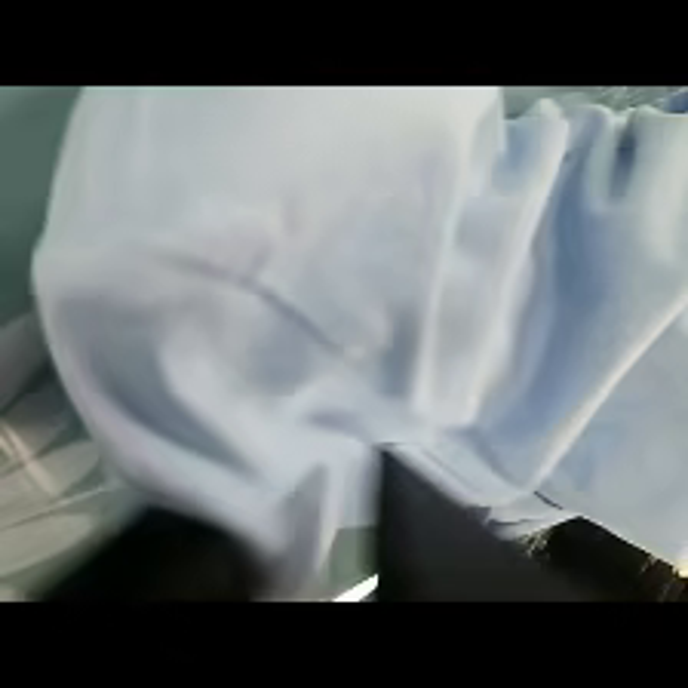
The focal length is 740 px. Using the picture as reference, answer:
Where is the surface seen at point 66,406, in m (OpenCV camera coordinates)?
(-0.055, 0.011, 0.158)

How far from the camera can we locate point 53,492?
167 mm

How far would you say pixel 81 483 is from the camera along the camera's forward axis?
0.17m

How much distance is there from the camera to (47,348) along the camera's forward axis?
0.15m

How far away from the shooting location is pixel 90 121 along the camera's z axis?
13.0cm

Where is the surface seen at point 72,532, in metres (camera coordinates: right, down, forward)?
(-0.060, 0.043, 0.178)

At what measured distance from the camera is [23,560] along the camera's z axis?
0.17 m

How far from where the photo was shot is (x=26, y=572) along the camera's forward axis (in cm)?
17.2

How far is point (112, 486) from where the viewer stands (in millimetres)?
181

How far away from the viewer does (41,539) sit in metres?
0.17

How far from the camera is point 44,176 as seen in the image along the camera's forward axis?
129mm

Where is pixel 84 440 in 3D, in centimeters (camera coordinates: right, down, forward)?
(-5.4, 1.9, 16.7)
